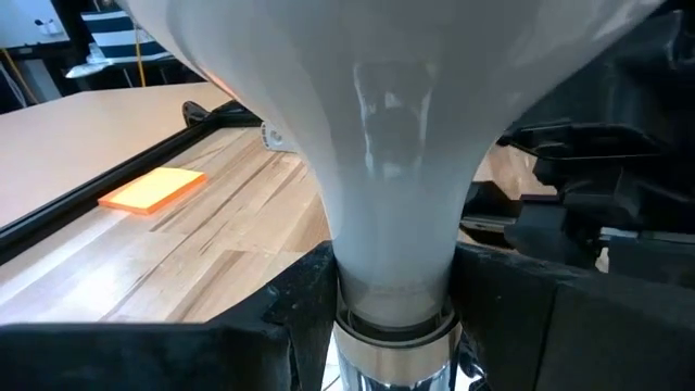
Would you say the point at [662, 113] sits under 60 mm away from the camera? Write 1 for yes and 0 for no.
0
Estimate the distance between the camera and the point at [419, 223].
77 mm
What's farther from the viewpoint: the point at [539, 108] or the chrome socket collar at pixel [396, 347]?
the point at [539, 108]
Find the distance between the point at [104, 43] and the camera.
2023 mm
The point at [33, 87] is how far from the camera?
3140 mm
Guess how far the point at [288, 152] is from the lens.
419 mm
